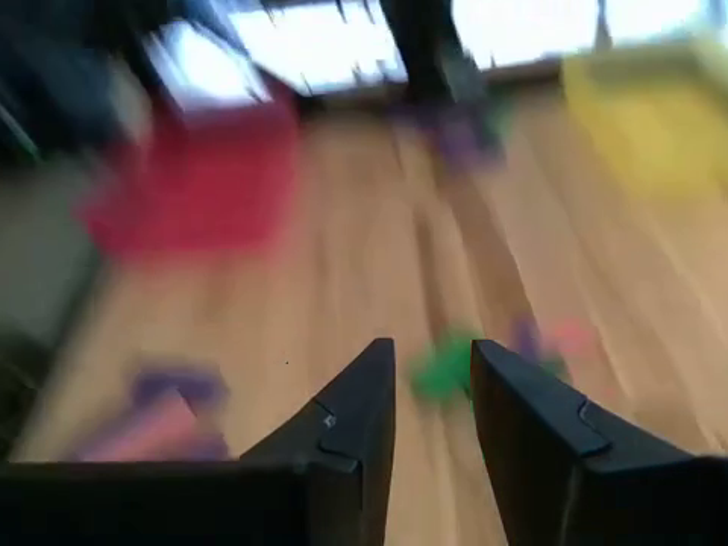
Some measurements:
[INFO] nearest to cam (the spot at (105, 102)|the spot at (560, 307)): The spot at (560, 307).
[INFO] nearest to cam (the spot at (454, 392)|the spot at (291, 226)): The spot at (454, 392).
[INFO] nearest to cam (the spot at (616, 358)|the spot at (630, 65)): The spot at (616, 358).
[INFO] the spot at (131, 40) camera depth: 606 millimetres.
[INFO] direct distance the spot at (454, 392)–the spot at (616, 358): 125 millimetres.
[INFO] Euclidean the spot at (560, 307)–the spot at (131, 40): 577 millimetres.
